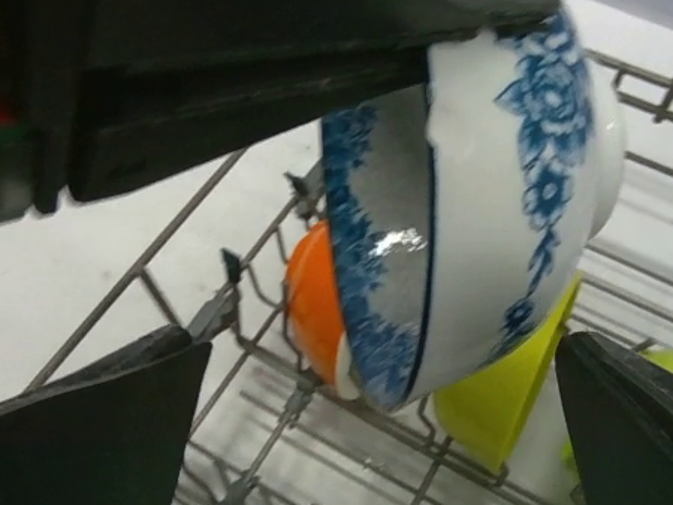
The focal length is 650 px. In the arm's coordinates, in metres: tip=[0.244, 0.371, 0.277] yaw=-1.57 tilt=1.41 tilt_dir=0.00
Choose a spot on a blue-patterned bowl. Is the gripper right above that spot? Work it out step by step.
Blue-patterned bowl: at (471, 160)
Spot straight below the gripper: (377, 342)
Offset right in the image: about 0.016 m
Offset up in the image: about 0.007 m
Image right, in the arm's axes = (cos(yaw), sin(yaw)) = (cos(-1.57), sin(-1.57)) = (0.001, -1.000)
Image up, in the arm's axes = (-sin(yaw), cos(yaw)) = (1.000, 0.001)
Move = offset right * image right + offset up * image up = 0.016 * (0.001, -1.000) + 0.007 * (1.000, 0.001) = (0.007, -0.016) m
Target = tip + move = (0.244, 0.371) + (0.007, -0.016) = (0.251, 0.355) m
Length of the move = sqrt(0.007^2 + (-0.016)^2) = 0.017 m
Lined up (within 0.02 m)? 0.017 < 0.02, so yes
